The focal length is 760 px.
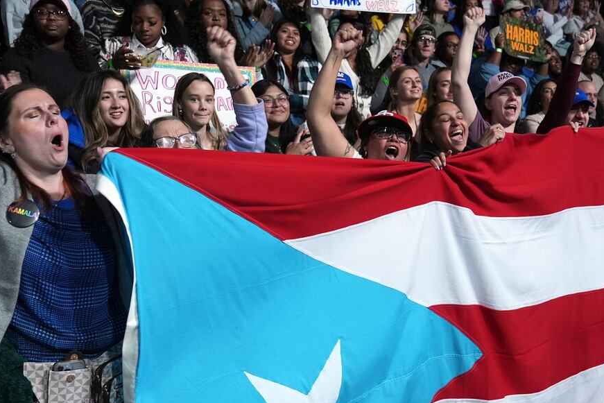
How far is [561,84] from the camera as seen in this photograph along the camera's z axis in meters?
3.74

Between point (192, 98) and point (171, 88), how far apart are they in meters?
1.27

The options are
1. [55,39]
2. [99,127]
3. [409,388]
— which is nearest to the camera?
[409,388]

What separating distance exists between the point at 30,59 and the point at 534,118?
2863 millimetres

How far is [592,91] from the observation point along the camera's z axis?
5.78 metres

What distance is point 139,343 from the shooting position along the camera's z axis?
1.99 metres

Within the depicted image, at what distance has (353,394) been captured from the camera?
2.47 meters

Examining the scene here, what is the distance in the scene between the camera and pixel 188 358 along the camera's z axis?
6.87 ft

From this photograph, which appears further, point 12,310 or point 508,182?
point 508,182

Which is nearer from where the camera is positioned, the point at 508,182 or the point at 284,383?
the point at 284,383

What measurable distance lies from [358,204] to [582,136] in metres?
1.44

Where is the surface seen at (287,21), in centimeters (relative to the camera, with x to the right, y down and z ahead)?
(-10, -134, 577)

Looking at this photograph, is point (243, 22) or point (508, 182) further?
point (243, 22)

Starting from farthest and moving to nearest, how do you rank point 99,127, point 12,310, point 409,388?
point 99,127 → point 409,388 → point 12,310

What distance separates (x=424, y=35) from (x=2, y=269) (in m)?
4.96

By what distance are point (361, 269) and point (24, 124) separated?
1158mm

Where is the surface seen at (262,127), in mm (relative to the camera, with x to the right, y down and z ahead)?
(-154, -292, 3041)

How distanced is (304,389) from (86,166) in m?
1.15

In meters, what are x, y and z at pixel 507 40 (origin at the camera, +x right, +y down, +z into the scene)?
(2.22, -1.74, 8.21)

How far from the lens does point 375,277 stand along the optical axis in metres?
2.62

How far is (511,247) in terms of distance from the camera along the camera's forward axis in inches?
121

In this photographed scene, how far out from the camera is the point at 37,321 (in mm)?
2041

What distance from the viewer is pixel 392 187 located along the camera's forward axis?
2.71m
